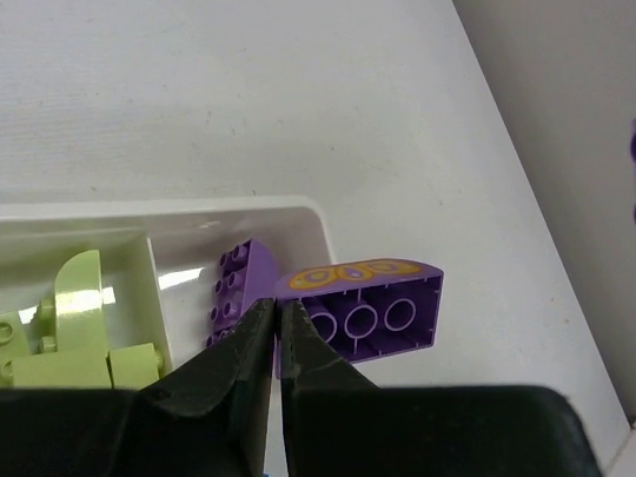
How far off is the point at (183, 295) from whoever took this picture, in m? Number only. 0.250
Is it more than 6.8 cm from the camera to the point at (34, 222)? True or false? True
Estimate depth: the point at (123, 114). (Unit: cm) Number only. 26.5
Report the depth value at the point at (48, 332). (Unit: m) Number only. 0.187
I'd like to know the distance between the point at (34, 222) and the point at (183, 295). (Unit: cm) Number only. 9.7
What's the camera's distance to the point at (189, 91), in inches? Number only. 11.7
